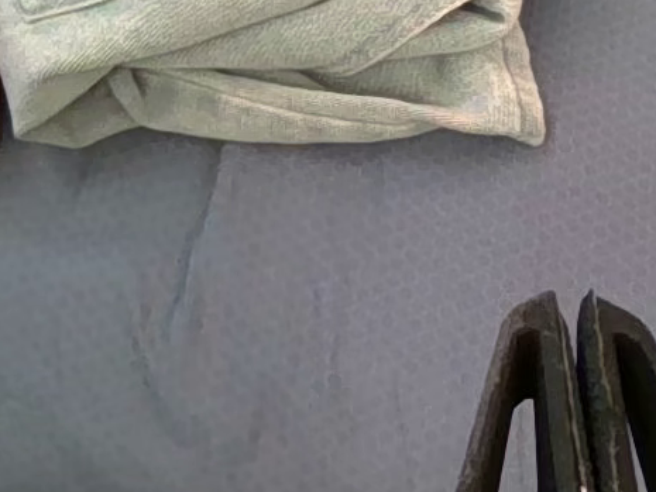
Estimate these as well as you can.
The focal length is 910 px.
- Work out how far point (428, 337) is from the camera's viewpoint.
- 18.7 inches
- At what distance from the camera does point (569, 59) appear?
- 21.0 inches
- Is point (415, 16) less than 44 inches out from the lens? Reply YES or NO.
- YES
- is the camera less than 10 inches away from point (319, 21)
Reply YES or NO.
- NO
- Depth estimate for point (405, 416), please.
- 18.3 inches
